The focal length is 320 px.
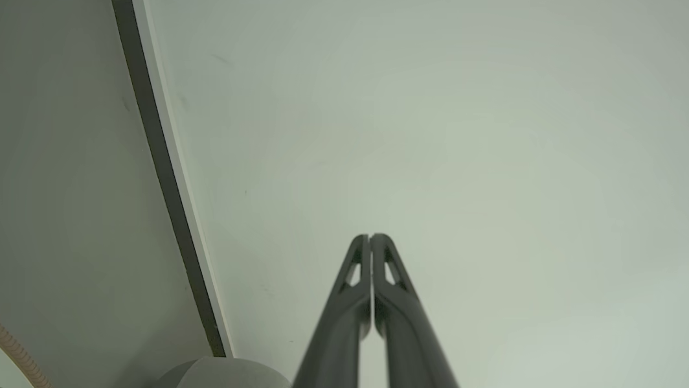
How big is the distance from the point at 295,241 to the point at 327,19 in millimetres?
477

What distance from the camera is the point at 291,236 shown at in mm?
770

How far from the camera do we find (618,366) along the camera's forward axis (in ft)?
2.720

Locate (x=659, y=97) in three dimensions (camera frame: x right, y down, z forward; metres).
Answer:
(0.624, -0.195, 0.579)

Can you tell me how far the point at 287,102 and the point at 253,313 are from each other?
57.6 centimetres

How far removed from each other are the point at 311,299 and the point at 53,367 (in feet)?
1.690

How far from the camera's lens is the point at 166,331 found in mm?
751

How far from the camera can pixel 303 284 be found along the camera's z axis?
819 mm

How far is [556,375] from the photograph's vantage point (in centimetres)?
86.3

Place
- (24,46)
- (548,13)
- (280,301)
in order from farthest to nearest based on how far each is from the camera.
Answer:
(280,301) > (548,13) > (24,46)

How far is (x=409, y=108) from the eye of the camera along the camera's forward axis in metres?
0.641

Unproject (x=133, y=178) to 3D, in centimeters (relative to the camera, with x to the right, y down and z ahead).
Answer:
(-43.3, -3.1, 66.9)

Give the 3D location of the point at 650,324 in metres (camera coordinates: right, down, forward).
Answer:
(0.846, 0.359, 0.764)

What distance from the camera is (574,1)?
1.790ft

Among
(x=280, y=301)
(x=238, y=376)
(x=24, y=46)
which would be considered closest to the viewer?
(x=24, y=46)

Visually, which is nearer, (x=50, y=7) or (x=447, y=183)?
(x=50, y=7)

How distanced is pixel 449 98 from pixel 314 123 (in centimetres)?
27.6

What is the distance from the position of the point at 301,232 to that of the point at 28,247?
470 millimetres

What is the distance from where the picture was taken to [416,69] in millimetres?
614

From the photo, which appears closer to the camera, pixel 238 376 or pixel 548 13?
pixel 548 13

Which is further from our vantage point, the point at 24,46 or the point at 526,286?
the point at 526,286

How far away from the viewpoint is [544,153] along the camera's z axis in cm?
64.5

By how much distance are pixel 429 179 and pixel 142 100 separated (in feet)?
2.043
